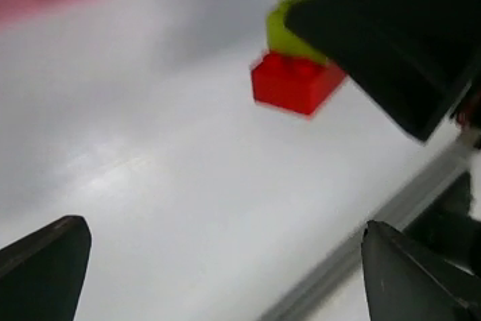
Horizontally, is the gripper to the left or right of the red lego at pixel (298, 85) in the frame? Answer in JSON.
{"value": "left"}
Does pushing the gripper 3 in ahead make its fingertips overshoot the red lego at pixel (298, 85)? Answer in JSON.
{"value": false}
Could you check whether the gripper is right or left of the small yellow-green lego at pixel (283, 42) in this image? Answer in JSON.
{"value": "left"}
